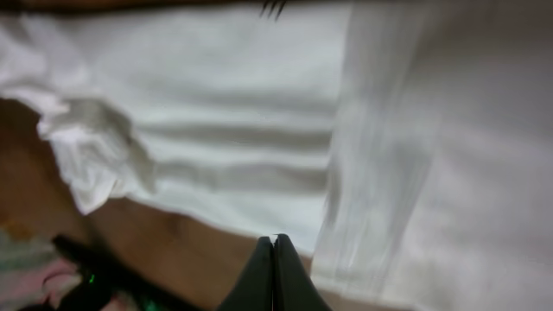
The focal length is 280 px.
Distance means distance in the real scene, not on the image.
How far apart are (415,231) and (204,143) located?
0.146m

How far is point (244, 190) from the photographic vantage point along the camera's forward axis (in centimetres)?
20.8

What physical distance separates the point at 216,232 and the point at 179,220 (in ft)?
0.173

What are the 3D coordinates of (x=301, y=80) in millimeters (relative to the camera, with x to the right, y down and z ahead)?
(14, -39, 149)

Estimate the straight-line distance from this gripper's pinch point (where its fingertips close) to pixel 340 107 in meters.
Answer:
0.085

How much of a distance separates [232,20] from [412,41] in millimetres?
91

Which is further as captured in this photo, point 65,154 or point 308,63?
point 65,154

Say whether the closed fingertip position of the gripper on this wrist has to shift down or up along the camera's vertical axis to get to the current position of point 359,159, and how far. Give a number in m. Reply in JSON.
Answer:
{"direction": "up", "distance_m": 0.032}

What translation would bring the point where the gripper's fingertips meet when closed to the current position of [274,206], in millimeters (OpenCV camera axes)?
(0, 3, 107)

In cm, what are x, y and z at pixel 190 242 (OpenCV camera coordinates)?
(-9.4, 9.9, 31.5)

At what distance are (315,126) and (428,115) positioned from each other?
5.6cm

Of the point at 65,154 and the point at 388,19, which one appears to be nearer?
the point at 388,19

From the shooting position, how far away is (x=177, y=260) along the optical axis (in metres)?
0.358

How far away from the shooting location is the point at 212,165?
0.689ft

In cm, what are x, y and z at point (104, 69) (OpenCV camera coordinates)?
(-12.5, -6.3, 20.5)

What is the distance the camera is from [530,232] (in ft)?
0.421

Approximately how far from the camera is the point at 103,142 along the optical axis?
0.835 feet

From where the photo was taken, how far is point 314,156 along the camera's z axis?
0.541 ft

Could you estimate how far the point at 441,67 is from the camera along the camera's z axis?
11.9 centimetres

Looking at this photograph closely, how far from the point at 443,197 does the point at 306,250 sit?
10.5cm

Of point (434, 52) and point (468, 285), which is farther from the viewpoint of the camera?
point (468, 285)

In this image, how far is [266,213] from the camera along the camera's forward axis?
21.1 centimetres

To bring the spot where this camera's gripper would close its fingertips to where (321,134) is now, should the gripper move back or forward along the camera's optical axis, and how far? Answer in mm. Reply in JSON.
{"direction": "forward", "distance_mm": 62}

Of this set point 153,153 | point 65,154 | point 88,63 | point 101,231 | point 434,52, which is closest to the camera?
point 434,52

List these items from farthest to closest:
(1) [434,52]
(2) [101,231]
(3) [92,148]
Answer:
(2) [101,231] → (3) [92,148] → (1) [434,52]

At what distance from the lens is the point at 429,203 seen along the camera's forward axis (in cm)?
14.5

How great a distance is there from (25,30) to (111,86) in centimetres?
9.9
